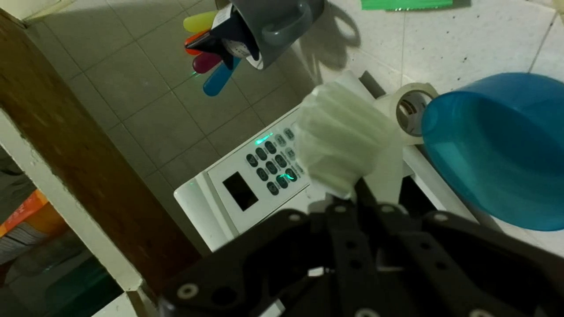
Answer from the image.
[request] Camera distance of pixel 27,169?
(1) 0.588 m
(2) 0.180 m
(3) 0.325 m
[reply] (3)
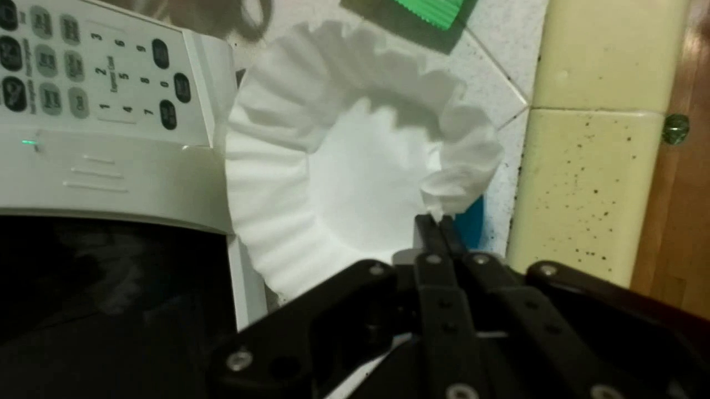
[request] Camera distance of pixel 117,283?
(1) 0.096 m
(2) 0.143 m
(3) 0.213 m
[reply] (3)
